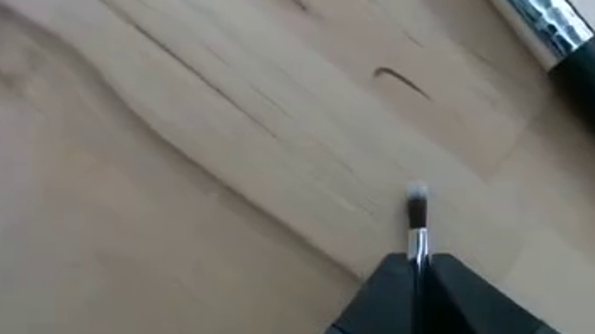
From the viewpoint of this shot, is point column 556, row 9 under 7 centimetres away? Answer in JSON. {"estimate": false}
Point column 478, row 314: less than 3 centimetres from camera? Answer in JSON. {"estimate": false}
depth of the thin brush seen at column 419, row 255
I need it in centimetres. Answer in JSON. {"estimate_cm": 10.0}
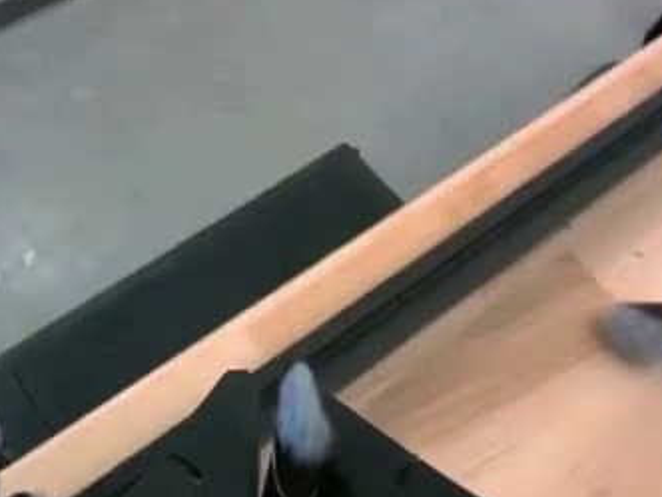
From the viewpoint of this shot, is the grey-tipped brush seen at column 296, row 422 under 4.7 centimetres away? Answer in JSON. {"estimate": false}
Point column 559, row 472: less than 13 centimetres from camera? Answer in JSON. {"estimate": false}
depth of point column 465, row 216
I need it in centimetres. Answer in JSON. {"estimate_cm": 25.5}
